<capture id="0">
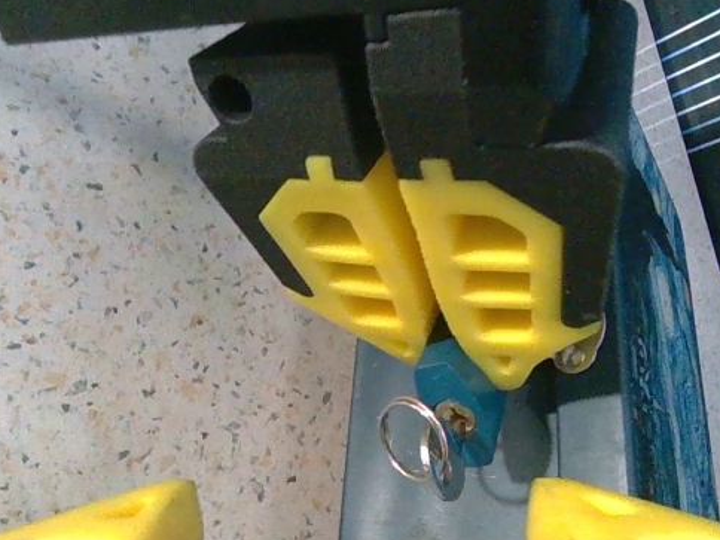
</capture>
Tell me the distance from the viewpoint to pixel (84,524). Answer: Pixel (84,524) lies at roughly 73 mm from the camera.
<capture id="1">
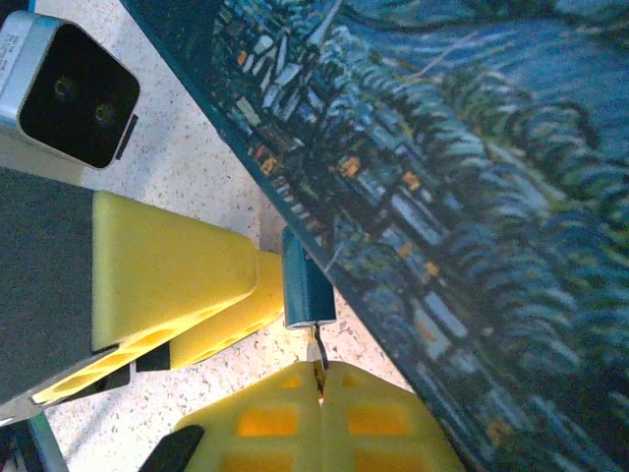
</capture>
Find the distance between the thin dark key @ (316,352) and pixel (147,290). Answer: The real-world distance between the thin dark key @ (316,352) and pixel (147,290) is approximately 41 mm.
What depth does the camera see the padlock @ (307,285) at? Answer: The depth of the padlock @ (307,285) is 94 mm.
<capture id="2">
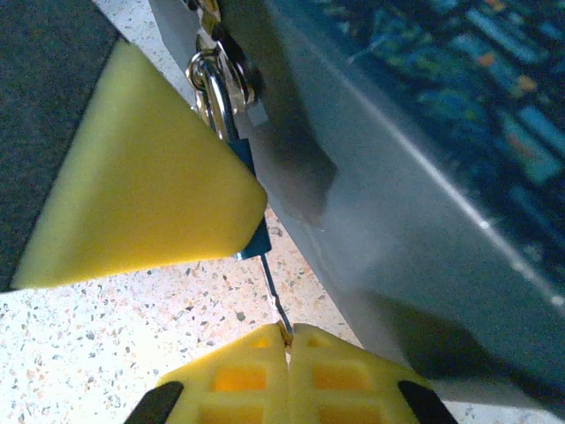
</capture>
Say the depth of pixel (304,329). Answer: The depth at pixel (304,329) is 86 mm.
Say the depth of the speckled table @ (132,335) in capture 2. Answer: By my estimate, the speckled table @ (132,335) in capture 2 is 146 mm from the camera.
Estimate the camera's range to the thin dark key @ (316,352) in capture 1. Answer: The photo places the thin dark key @ (316,352) in capture 1 at a depth of 92 mm.
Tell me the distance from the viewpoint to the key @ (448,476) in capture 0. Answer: Measured from the camera, the key @ (448,476) in capture 0 is 107 mm away.
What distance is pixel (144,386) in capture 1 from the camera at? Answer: The photo places pixel (144,386) in capture 1 at a depth of 226 mm.
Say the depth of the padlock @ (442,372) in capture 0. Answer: The depth of the padlock @ (442,372) in capture 0 is 107 mm.
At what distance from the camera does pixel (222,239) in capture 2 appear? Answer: The photo places pixel (222,239) in capture 2 at a depth of 65 mm.
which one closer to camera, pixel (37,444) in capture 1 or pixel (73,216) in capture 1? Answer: Out of pixel (37,444) in capture 1 and pixel (73,216) in capture 1, closest to the camera is pixel (73,216) in capture 1.
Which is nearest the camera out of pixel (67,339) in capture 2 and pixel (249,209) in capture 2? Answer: In the comparison between pixel (67,339) in capture 2 and pixel (249,209) in capture 2, the closer to the camera is pixel (249,209) in capture 2.
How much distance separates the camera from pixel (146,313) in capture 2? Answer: The range from the camera to pixel (146,313) in capture 2 is 147 mm.
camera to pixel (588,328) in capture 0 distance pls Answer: The range from the camera to pixel (588,328) in capture 0 is 89 mm.
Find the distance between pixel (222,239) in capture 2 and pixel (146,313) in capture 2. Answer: The estimated distance from pixel (146,313) in capture 2 to pixel (222,239) in capture 2 is 102 mm.
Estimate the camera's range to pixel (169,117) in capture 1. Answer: The estimated depth of pixel (169,117) in capture 1 from the camera is 234 mm.
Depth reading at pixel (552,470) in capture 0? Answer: Looking through the camera, pixel (552,470) in capture 0 is about 129 mm away.
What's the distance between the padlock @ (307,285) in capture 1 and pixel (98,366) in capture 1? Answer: In the real scene, the padlock @ (307,285) in capture 1 and pixel (98,366) in capture 1 are separated by 52 mm, point to point.
